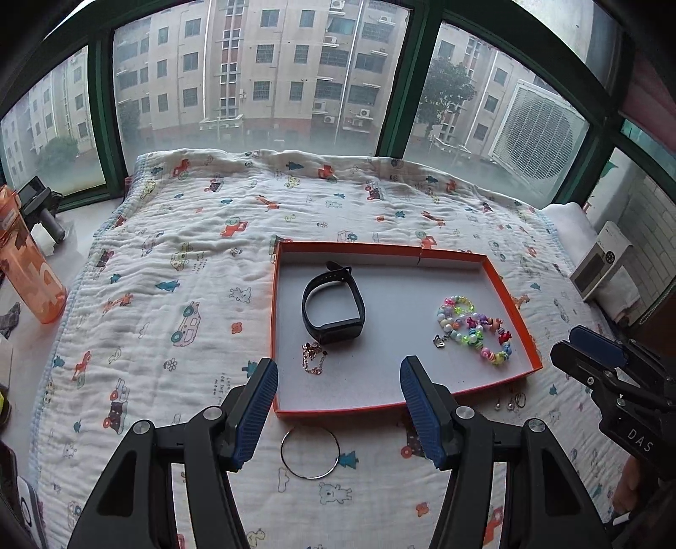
[request] Need depth of pixel (x=481, y=199) from the camera. In metres, please. A rough figure will do.
[reply] 0.53
[request] What's the difference between how far the blanket at (x=169, y=253) is and how far pixel (x=206, y=359) is from the camera, in metres? A rough figure will do.
[reply] 0.07
[request] Give an estimate of the distance between the blanket at (x=169, y=253) and pixel (x=336, y=382). In metres, please. A rough figure will do.
[reply] 0.27
